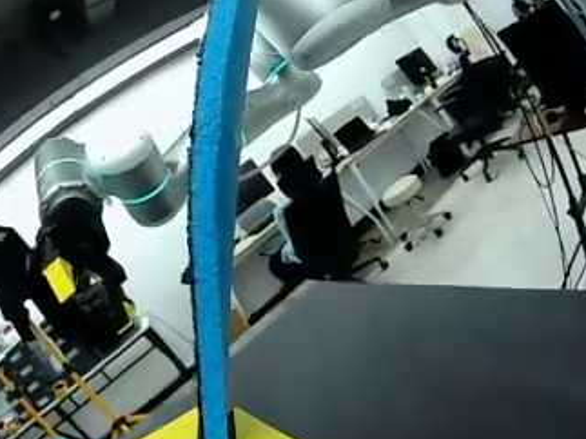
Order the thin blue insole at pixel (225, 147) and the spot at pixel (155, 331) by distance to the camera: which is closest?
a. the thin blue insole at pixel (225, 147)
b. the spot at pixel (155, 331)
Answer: a
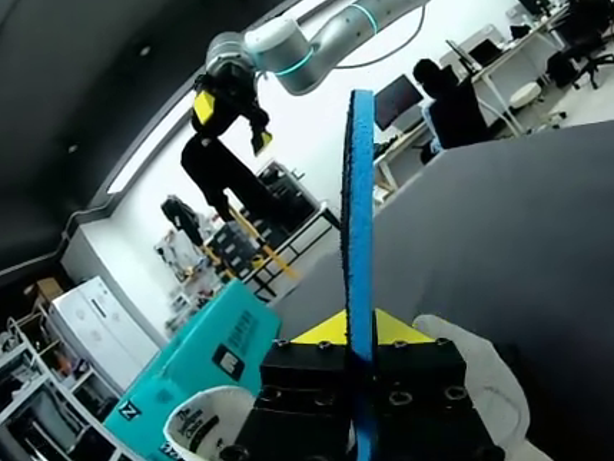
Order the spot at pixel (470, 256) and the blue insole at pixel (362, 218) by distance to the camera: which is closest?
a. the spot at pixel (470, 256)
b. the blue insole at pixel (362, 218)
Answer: b
